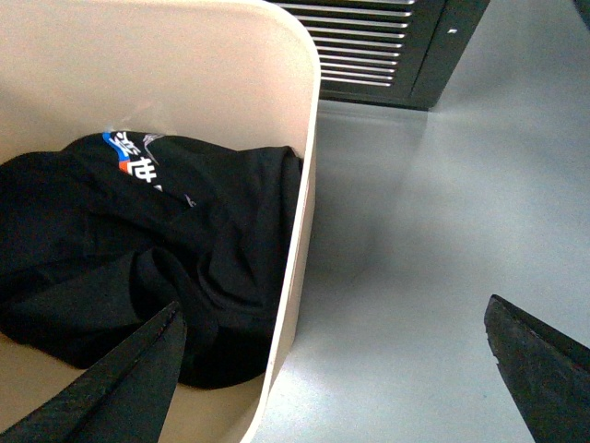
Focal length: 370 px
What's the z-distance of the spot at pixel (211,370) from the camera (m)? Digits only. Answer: 0.306
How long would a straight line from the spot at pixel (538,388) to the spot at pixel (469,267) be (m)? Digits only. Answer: 0.316
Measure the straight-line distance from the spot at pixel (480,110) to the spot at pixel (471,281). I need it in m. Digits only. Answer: 0.186
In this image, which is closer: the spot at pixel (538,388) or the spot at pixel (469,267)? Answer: spot at pixel (538,388)
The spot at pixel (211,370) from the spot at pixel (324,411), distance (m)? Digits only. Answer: 0.120
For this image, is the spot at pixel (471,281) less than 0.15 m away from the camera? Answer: No
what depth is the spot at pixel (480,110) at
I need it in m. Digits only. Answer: 0.399
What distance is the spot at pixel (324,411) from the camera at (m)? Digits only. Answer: 0.348
